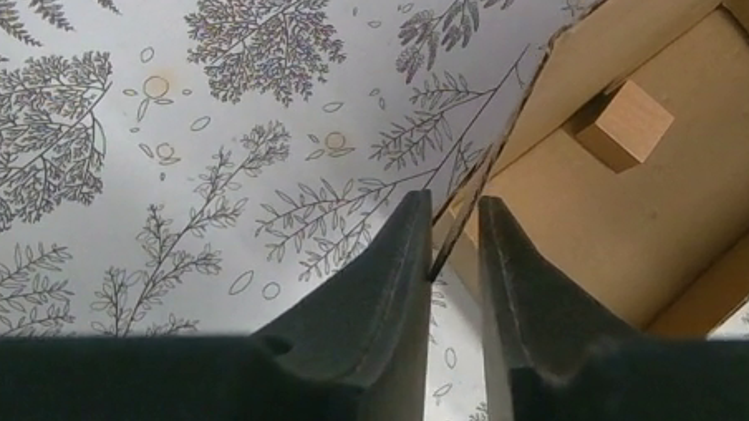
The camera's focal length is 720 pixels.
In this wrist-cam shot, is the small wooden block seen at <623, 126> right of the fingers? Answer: Yes.
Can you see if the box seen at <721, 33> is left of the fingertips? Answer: No.
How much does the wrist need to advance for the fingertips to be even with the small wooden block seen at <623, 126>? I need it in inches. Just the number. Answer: 3.7
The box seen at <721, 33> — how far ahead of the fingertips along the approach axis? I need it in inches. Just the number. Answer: 6.2
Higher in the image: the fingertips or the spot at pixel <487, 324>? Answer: The fingertips.
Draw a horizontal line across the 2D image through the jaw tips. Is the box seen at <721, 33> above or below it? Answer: Above.
